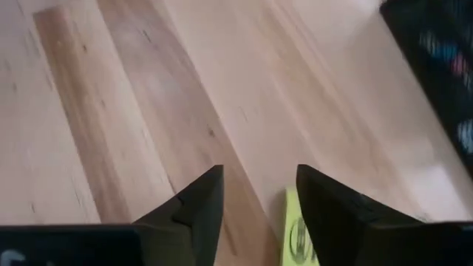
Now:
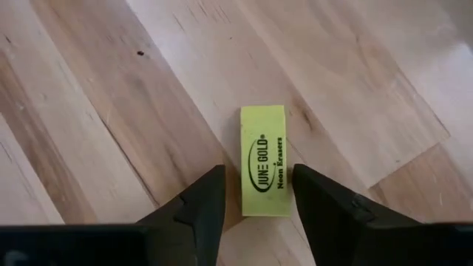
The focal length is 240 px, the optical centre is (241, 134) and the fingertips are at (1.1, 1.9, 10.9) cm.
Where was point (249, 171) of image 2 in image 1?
[290, 246]
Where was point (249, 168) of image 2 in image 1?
[290, 243]
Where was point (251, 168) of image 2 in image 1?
[292, 243]
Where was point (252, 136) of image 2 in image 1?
[294, 216]
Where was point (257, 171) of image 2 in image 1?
[296, 246]
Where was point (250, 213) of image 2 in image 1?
out of view
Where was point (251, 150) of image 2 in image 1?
[293, 227]
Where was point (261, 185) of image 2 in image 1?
[298, 258]
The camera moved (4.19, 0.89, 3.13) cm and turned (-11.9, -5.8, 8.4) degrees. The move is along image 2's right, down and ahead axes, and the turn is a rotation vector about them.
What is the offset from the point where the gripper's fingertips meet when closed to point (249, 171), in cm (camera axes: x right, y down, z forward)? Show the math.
Match in image 1: (290, 246)
Lens distortion: small
Corrected for the turn = (290, 246) rotated by (11.9, 5.8, -8.4) degrees = (323, 183)
Disparity in x = 323 - 249 = 74 px
Pixels from centre = 323 - 241 = 82 px
Depth = (focal length * move right - pixels from centre * move ahead) / disparity = (240 * 4.19 - 82 * 3.13) / 74 = (1005.6 - 256.66) / 74 = 748.94 / 74 = 10.1 cm
Right of the camera = (x - centre x) * depth / focal length = (249 - 241) * 10.1 / 240 = 0.3 cm
Down from the camera = (y - centre y) * depth / focal length = (171 - 134) * 10.1 / 240 = 1.6 cm
From the fingertips = (right, down, depth) - fingertips = (0.3, 1.6, 10.1) - (1.1, 1.9, 10.9) = (-0.8, -0.3, -0.8) cm
Between the fingers? yes
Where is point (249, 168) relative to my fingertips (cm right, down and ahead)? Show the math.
Match in image 1: (290, 243)
Lens distortion: small
Corrected for the turn = (290, 243) rotated by (11.9, 5.8, -8.4) degrees = (323, 180)
Disparity in x = 323 - 249 = 74 px
Pixels from centre = 323 - 241 = 82 px
Depth = (focal length * move right - pixels from centre * move ahead) / disparity = (240 * 4.19 - 82 * 3.13) / 74 = (1005.6 - 256.66) / 74 = 748.94 / 74 = 10.1 cm
Right of the camera = (x - centre x) * depth / focal length = (249 - 241) * 10.1 / 240 = 0.3 cm
Down from the camera = (y - centre y) * depth / focal length = (168 - 134) * 10.1 / 240 = 1.4 cm
From the fingertips = (right, down, depth) - fingertips = (0.3, 1.4, 10.1) - (1.1, 1.9, 10.9) = (-0.8, -0.5, -0.8) cm
Between the fingers? yes
